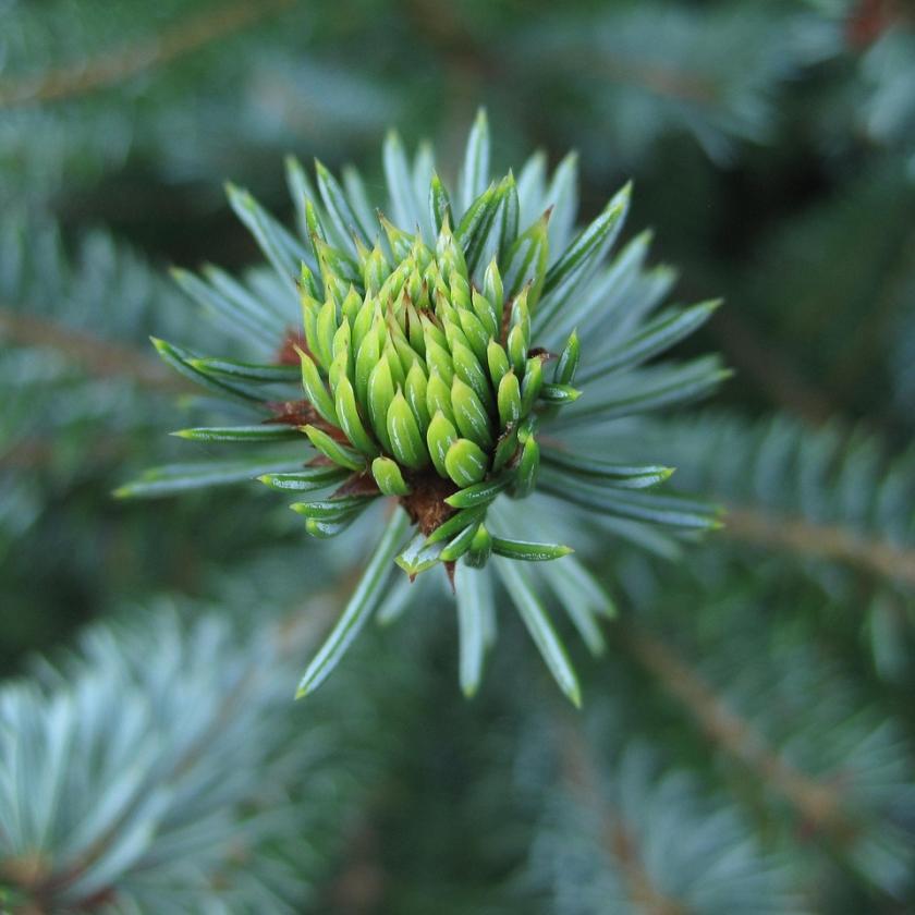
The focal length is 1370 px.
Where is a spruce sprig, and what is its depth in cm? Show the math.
Position in the image: (450, 374)
Opposite edges: (232, 195), (694, 531)
Size in the image = √((694 − 232)² + (531 − 195)²) = 571 px
Actual size ≈ 4.4 cm
Depth = focal length × actual size / size in the image = 1370 × 4.4 / 571 = 10.6 cm
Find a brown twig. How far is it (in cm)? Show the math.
Position in the image: (741, 736)
Opposite edges: (621, 630), (852, 837)
Size in the image = √((852 − 621)² + (837 − 630)²) = 310 px
Actual size ≈ 3.6 cm
Depth = focal length × actual size / size in the image = 1370 × 3.6 / 310 = 15.9 cm
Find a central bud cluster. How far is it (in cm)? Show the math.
Position in the image: (419, 365)
Opposite edges: (315, 234), (517, 493)
Size in the image = √((517 − 315)² + (493 − 234)²) = 328 px
Actual size ≈ 2.4 cm
Depth = focal length × actual size / size in the image = 1370 × 2.4 / 328 = 10.0 cm
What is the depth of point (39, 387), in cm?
15.9
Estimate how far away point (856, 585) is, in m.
0.15
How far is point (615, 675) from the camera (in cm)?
17.2
